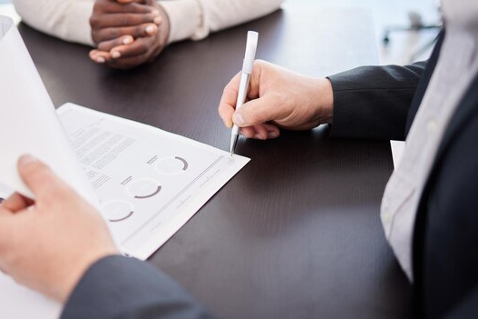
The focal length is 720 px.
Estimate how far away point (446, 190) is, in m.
0.565
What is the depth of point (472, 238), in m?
0.550
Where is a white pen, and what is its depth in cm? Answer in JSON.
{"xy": [244, 82], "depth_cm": 79.2}
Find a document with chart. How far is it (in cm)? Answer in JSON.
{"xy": [131, 174], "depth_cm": 73.8}
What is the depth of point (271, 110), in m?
0.780
